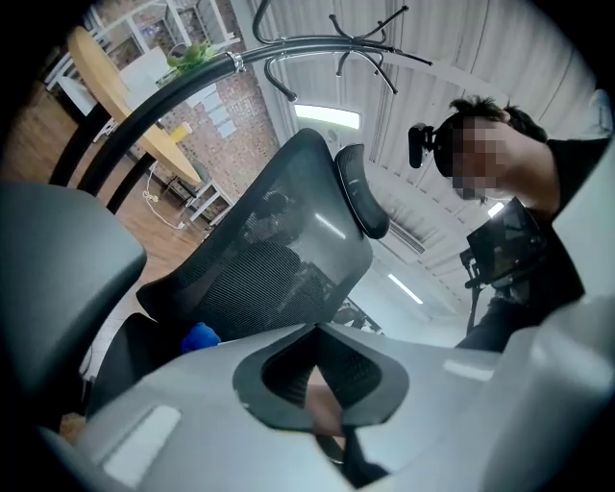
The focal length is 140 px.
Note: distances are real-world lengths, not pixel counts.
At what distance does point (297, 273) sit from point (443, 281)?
12.913 ft

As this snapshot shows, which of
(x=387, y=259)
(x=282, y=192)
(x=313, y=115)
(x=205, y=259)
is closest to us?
(x=205, y=259)

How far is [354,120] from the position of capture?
4.281 ft

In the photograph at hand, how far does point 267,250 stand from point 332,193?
0.232m

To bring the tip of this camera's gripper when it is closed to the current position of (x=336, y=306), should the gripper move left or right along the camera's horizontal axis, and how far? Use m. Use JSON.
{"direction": "right", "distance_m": 0.076}

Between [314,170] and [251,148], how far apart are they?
307.9cm

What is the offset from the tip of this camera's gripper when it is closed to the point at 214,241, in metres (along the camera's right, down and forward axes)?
(-0.162, -0.063, 0.094)

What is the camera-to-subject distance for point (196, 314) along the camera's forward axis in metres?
0.195

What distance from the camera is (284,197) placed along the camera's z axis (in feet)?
0.918

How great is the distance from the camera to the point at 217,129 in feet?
5.856

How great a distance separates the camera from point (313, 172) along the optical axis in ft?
1.038

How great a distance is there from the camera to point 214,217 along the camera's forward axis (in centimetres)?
261.9

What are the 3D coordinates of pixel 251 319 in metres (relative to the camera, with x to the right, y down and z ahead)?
(-0.125, 0.149, 0.267)

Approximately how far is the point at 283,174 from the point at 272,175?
0.083 feet

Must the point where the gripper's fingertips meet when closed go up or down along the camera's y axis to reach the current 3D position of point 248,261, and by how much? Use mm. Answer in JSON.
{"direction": "up", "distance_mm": 27}

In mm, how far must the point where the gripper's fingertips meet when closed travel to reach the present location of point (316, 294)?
287

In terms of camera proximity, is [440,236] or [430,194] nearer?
[430,194]

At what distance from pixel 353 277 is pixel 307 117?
2.373m

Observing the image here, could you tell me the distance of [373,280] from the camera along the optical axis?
13.816 ft

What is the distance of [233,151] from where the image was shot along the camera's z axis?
88.16 inches

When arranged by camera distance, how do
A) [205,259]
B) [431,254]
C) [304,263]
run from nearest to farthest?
[205,259]
[304,263]
[431,254]

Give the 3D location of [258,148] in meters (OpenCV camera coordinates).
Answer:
(-1.120, -2.074, 2.566)

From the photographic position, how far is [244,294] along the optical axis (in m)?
0.249

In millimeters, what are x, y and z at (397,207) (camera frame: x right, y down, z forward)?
(1645, -781, 2489)

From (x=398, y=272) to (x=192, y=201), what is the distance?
4.873m

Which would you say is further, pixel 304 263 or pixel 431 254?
pixel 431 254

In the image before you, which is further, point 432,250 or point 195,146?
point 432,250
